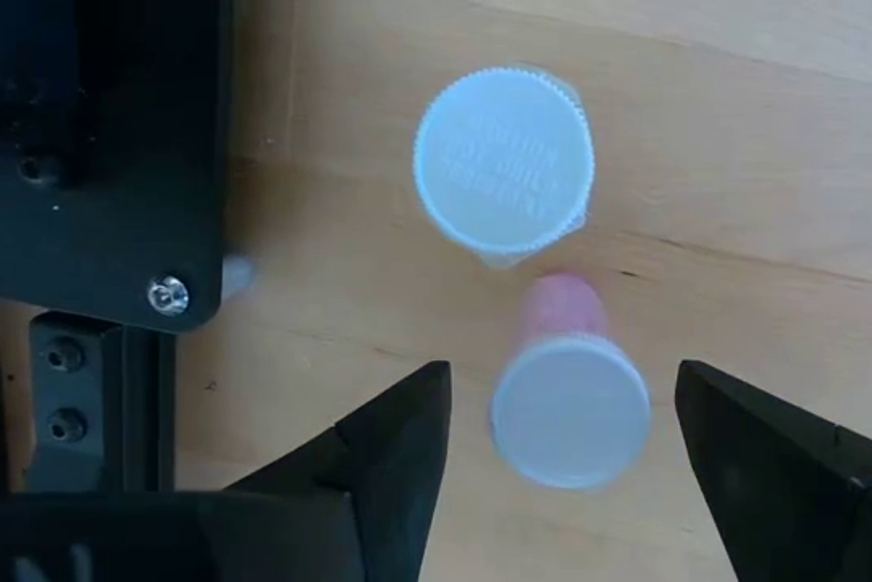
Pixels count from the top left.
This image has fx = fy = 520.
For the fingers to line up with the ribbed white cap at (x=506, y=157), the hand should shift 1.1 cm to the left.
